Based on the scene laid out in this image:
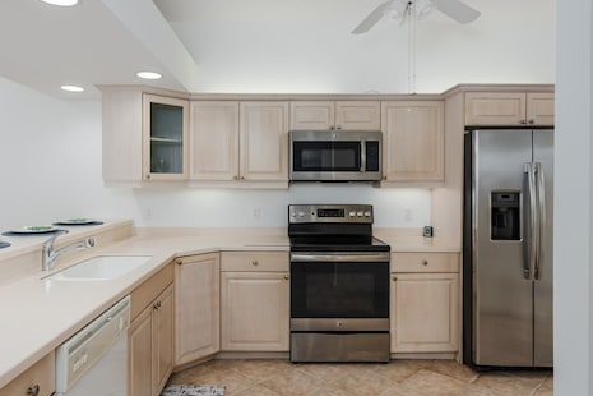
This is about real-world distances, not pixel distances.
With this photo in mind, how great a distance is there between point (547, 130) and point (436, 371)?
75.1 inches

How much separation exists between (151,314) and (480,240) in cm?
234

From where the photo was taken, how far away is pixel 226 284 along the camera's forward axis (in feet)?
9.36

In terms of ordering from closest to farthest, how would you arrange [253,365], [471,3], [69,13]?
[69,13] → [253,365] → [471,3]

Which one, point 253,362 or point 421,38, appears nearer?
point 253,362

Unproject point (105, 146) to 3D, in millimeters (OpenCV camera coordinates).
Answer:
(-1532, -412, 2867)

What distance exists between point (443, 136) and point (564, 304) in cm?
287

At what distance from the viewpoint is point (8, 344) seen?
1001 mm

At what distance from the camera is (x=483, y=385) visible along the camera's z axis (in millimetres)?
2728

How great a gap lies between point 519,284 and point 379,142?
1464 millimetres

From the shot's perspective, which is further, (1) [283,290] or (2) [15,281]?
(1) [283,290]

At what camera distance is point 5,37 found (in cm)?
188

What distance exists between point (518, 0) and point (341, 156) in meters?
1.91

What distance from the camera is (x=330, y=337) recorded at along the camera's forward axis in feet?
9.49

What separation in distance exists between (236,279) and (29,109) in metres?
2.48

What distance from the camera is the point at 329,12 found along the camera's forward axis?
3.35 meters

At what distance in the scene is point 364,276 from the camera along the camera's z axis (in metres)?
2.94

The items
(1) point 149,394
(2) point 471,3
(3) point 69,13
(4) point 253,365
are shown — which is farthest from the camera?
(2) point 471,3

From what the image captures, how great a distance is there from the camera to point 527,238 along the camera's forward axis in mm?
2870

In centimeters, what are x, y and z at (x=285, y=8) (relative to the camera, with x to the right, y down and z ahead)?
(-11, -158, 321)

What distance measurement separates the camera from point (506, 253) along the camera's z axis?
2.90 metres

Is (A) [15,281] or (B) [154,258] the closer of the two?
(A) [15,281]

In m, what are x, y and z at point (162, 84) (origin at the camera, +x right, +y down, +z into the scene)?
(-1.07, -0.89, 2.92)
